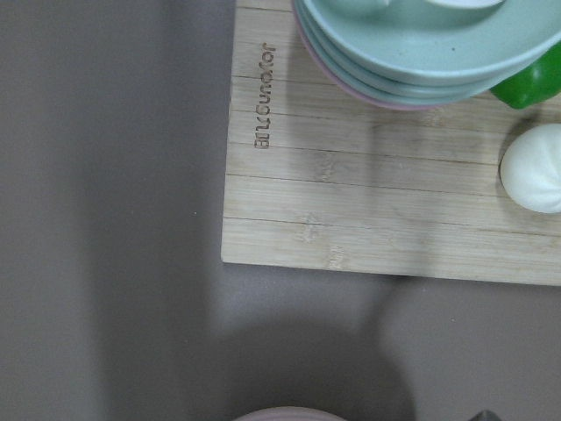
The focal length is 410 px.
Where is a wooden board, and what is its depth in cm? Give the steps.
Position in the image: (357, 188)
Endpoints: (228, 129), (505, 149)
Apparent size = sqrt((505 - 228)^2 + (149 - 129)^2) = 278 px
Physical size ≈ 19.7 cm
Depth = focal length * physical size / apparent size = 410 * 19.7 / 278 = 29.1 cm
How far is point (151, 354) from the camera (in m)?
0.32
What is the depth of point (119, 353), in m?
0.32
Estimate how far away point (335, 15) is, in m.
0.21
